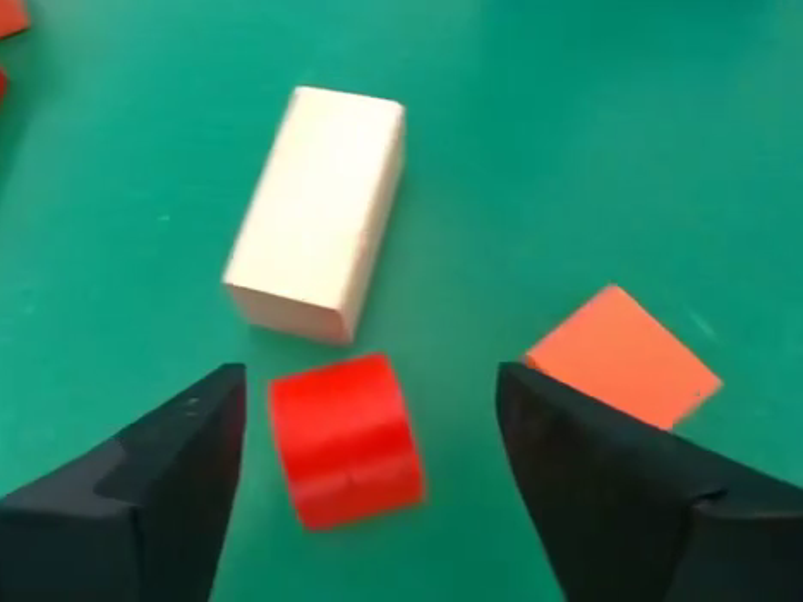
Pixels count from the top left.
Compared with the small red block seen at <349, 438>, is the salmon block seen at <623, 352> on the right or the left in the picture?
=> Right.
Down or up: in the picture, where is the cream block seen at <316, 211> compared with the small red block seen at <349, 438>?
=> Up.
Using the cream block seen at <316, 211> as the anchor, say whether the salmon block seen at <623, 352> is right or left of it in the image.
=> Right.
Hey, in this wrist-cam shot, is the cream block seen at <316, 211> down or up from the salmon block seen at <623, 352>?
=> Up.
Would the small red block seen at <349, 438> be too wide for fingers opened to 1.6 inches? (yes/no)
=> No.
